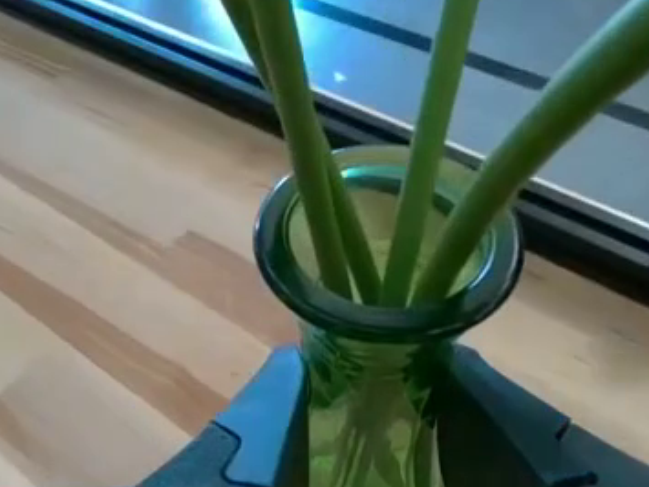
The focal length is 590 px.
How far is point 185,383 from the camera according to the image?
227 mm

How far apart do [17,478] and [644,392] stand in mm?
231

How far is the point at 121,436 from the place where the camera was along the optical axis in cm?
21.3

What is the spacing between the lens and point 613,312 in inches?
9.62

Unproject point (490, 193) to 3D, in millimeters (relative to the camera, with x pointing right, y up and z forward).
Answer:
(21, 6, 77)

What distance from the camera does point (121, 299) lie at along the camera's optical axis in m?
0.253

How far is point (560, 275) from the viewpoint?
10.12 inches

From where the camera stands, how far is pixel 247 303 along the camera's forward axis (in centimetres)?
25.1

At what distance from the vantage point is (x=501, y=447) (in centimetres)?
7.0

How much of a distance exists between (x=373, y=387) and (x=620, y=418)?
0.160m

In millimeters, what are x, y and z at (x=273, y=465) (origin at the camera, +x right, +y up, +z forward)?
(-6, -24, 63)

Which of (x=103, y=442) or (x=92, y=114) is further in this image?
(x=92, y=114)

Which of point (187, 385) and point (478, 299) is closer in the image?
point (478, 299)

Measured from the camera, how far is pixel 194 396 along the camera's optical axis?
22.3 centimetres

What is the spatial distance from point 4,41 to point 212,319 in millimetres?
270

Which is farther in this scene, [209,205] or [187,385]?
[209,205]

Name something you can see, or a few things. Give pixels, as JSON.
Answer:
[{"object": "green glass vase", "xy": [379, 242]}]

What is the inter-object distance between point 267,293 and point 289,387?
6.64 inches
